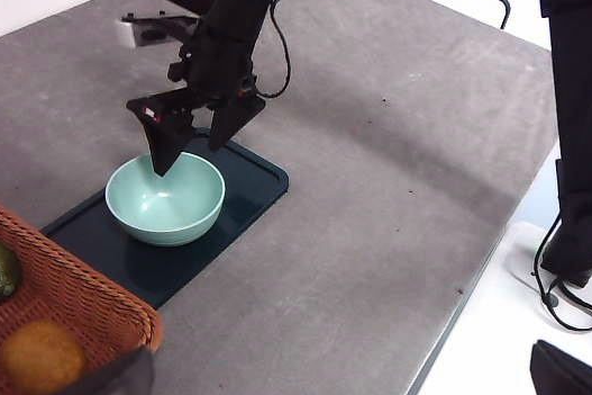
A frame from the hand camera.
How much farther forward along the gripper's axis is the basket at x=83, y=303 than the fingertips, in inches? Roughly 12.5 inches.
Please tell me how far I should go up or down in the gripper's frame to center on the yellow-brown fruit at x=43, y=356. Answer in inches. Go 6.7 inches down.
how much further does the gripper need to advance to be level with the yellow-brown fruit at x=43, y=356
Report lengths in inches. Around 10.0 inches forward.
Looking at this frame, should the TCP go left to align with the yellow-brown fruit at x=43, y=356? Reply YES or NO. YES
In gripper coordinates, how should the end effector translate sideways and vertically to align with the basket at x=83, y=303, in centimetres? Move the gripper 24.2 centimetres left and 15.4 centimetres down.
